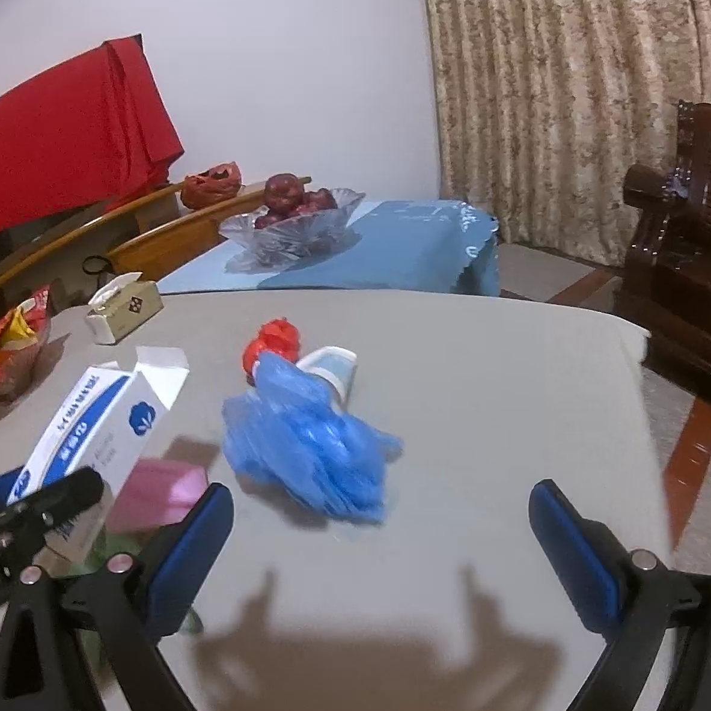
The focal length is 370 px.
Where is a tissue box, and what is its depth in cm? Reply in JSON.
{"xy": [121, 311], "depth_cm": 46.2}
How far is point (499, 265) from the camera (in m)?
1.781
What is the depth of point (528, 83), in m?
1.415
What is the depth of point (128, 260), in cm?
99.2
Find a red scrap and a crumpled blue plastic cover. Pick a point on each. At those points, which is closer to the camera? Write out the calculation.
Red scrap: pixel (273, 341), depth: about 31.5 cm
Crumpled blue plastic cover: pixel (314, 443), depth: about 18.6 cm
Compare the depths: 18.6 < 31.5
Closer to the camera: crumpled blue plastic cover
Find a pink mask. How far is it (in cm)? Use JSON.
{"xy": [158, 491], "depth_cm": 19.4}
